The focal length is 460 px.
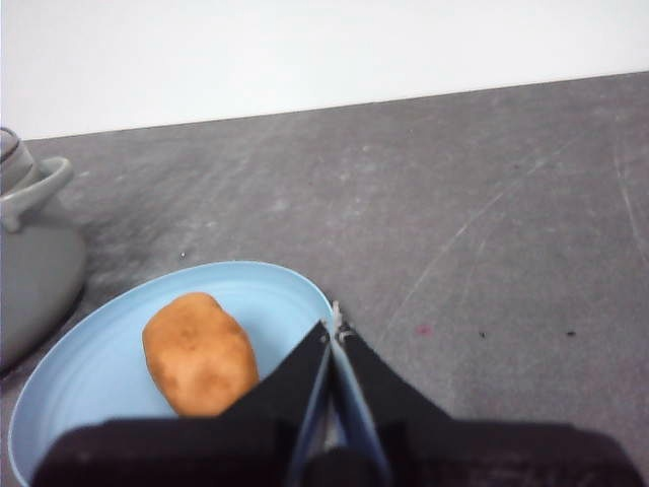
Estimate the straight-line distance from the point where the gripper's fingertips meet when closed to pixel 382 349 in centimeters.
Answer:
18.0

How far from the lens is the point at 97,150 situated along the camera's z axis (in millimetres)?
769

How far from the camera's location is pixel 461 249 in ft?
1.249

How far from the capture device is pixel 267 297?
0.355 meters

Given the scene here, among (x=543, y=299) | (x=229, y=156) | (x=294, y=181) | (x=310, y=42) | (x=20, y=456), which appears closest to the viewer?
(x=20, y=456)

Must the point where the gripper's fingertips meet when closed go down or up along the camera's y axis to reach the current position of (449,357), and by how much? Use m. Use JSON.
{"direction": "down", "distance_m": 0.047}

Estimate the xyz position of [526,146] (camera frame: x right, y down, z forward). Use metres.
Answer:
(0.220, -0.108, 0.520)

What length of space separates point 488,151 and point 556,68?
0.272 metres

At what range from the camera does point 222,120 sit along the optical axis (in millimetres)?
805

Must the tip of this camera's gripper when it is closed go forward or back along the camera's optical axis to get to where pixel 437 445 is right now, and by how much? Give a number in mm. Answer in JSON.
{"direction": "back", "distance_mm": 80}

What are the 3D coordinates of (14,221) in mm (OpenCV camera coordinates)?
(-214, -14, 309)

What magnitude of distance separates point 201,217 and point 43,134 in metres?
0.605

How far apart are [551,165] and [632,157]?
7.7cm

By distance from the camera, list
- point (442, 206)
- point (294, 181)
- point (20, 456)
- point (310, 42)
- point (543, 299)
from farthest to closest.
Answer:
point (310, 42) > point (294, 181) > point (442, 206) > point (543, 299) > point (20, 456)

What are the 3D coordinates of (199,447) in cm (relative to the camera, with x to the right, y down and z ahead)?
(-1.5, 2.4, 5.3)

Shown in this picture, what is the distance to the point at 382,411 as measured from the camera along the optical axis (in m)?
0.081

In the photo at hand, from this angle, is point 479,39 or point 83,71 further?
point 83,71

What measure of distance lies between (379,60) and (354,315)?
51.7cm

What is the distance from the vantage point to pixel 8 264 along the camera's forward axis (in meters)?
0.309

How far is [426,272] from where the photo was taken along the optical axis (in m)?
0.363

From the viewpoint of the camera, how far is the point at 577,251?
1.160 ft

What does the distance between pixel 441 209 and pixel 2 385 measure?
0.383 meters

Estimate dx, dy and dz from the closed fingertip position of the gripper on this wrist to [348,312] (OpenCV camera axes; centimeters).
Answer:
(1.2, 2.7, 20.5)

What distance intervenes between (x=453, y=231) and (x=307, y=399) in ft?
1.110

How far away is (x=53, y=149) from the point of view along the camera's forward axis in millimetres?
817

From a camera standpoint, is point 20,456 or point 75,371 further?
point 75,371

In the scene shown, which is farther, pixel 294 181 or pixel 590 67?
pixel 590 67
